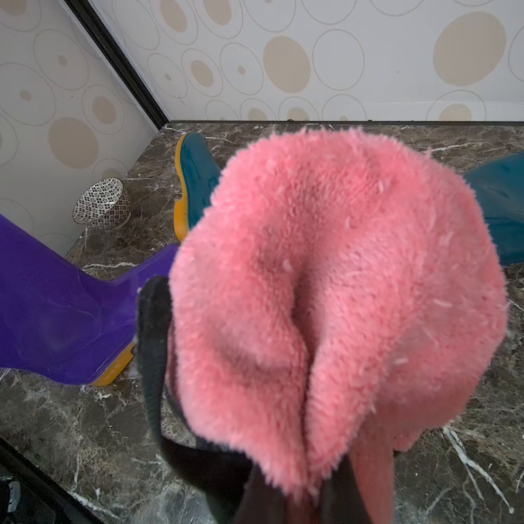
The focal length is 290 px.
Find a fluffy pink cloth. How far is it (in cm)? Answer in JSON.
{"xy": [337, 279], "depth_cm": 7.4}
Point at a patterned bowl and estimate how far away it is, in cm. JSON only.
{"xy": [104, 193], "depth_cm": 64.9}
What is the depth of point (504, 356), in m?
0.343
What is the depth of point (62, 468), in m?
0.414
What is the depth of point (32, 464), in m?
0.428
